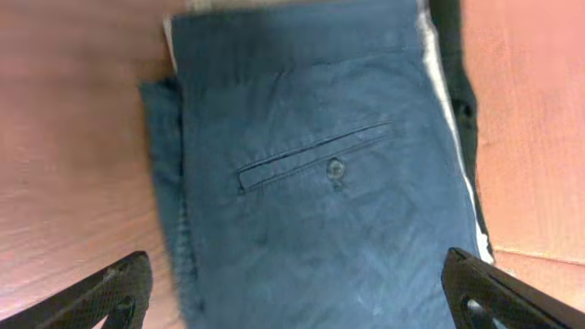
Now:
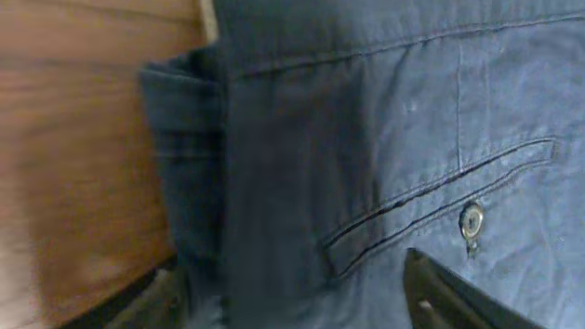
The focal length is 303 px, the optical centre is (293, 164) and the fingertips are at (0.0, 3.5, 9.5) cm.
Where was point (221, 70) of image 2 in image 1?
[178, 86]
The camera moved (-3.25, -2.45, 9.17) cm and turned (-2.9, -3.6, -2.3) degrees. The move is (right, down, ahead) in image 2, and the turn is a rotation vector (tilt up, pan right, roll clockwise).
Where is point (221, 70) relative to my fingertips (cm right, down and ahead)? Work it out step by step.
Match in image 1: (178, 86)
Lens distortion: small, but the point shifts too little to triangulate reliably
Depth by eye: about 9.3 cm
Right of the camera = (x - centre x) * depth / focal length = (221 - 293) * 9.3 / 303 = -2.2 cm
Down from the camera = (y - centre y) * depth / focal length = (70 - 164) * 9.3 / 303 = -2.9 cm
From the fingertips = (right, down, depth) - fingertips = (-2.2, -2.9, 9.3) - (0.0, 3.5, 9.5) = (-2.2, -6.4, -0.2) cm
Between the fingers? no
